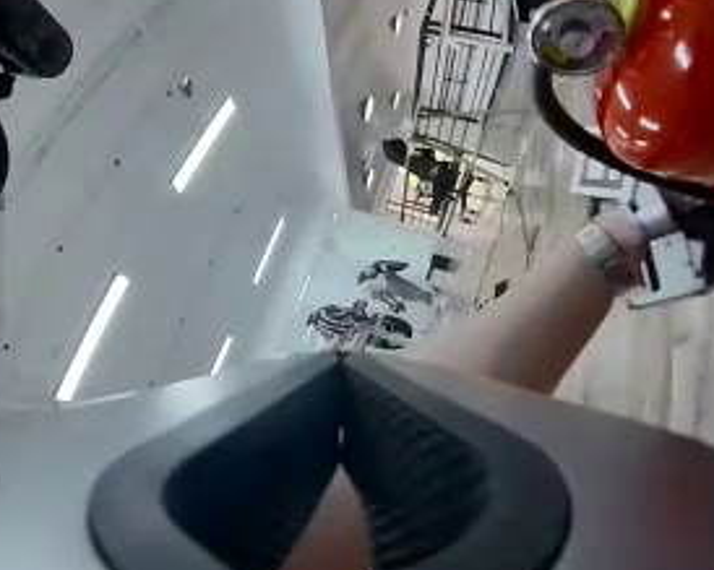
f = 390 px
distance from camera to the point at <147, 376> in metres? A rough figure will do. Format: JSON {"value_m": 5.4}
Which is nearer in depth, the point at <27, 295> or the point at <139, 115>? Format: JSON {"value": "point at <27, 295>"}
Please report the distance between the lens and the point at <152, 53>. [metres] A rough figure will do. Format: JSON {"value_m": 3.1}
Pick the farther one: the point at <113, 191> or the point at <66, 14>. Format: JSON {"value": "point at <113, 191>"}
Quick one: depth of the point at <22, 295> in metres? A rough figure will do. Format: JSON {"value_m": 2.9}
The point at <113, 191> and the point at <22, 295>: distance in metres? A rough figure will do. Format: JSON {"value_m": 1.3}
